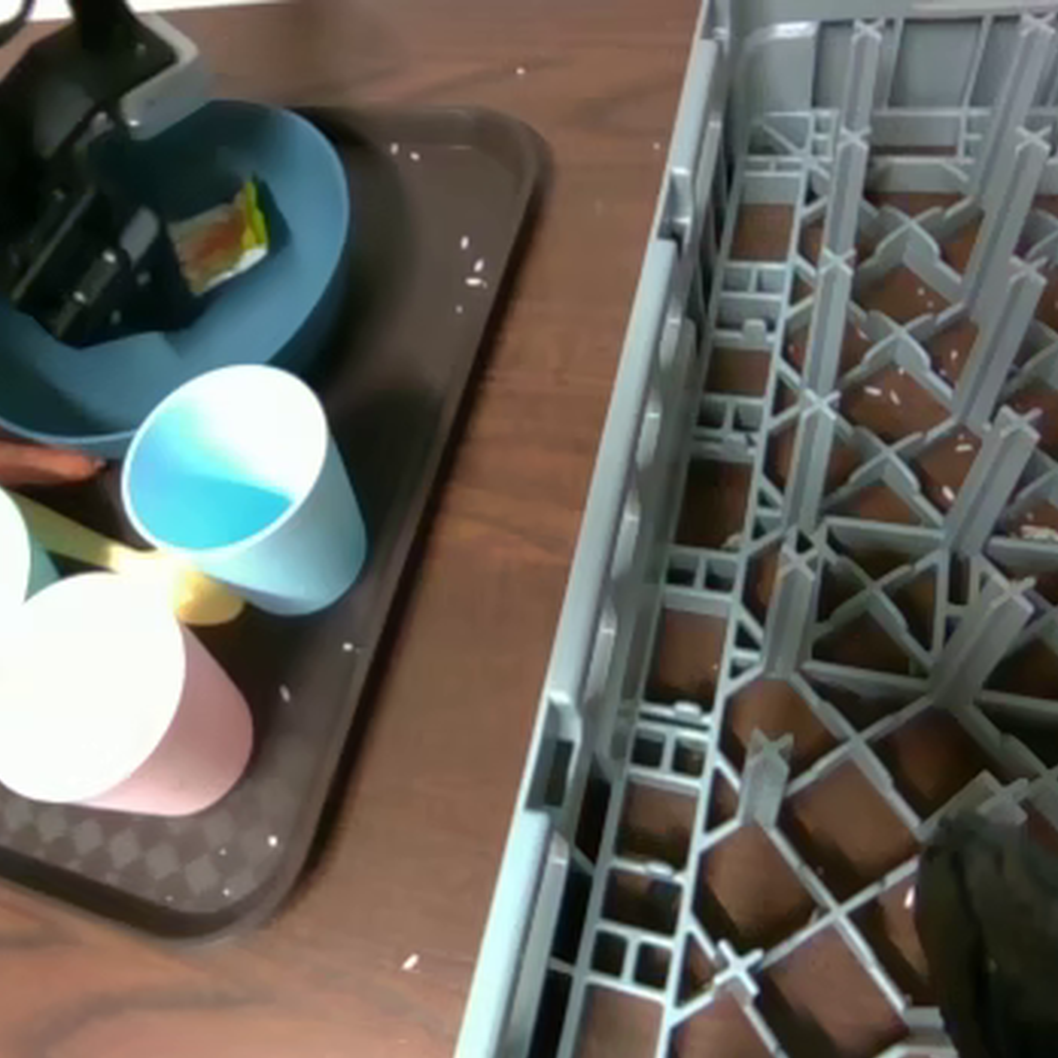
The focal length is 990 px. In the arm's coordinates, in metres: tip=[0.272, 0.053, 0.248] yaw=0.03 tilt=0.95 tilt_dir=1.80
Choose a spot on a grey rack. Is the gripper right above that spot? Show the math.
Grey rack: at (959, 655)
Spot straight below the gripper: (627, 1021)
Error right in the image ≈ 0.110 m
Error up in the image ≈ 0.096 m
Image right, in the arm's axes = (cos(yaw), sin(yaw)) = (cos(0.03), sin(0.03)) = (1.000, 0.030)
Image up, in the arm's axes = (-sin(yaw), cos(yaw)) = (-0.030, 1.000)
Move = error right × image right + error up × image up = 0.110 × (1.000, 0.030) + 0.096 × (-0.030, 1.000) = (0.107, 0.099) m
Target = tip + move = (0.272, 0.053) + (0.107, 0.099) = (0.379, 0.152) m
Length of the move = √(0.107² + 0.099²) = 0.146 m
Lined up (within 0.02 m)? 0.146 ≥ 0.02, so no
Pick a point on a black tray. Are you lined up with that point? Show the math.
Black tray: at (183, 877)
Spot straight below the gripper: (627, 1021)
Error right in the image ≈ -0.160 m
Error up in the image ≈ 0.051 m
Image right, in the arm's axes = (cos(yaw), sin(yaw)) = (cos(0.03), sin(0.03)) = (1.000, 0.030)
Image up, in the arm's axes = (-sin(yaw), cos(yaw)) = (-0.030, 1.000)
Move = error right × image right + error up × image up = -0.160 × (1.000, 0.030) + 0.051 × (-0.030, 1.000) = (-0.162, 0.046) m
Target = tip + move = (0.272, 0.053) + (-0.162, 0.046) = (0.110, 0.099) m
Length of the move = √((-0.162)² + 0.046²) = 0.168 m
Lined up (within 0.02 m)? 0.168 ≥ 0.02, so no
